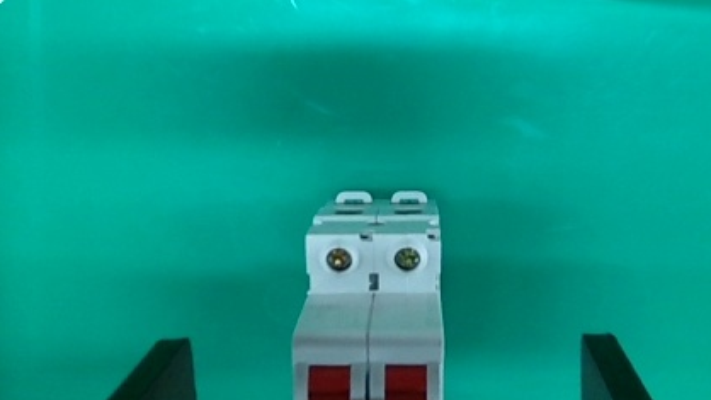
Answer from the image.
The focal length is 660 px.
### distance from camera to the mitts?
I don't see the mitts anywhere in the frame.

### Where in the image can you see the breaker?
column 371, row 351

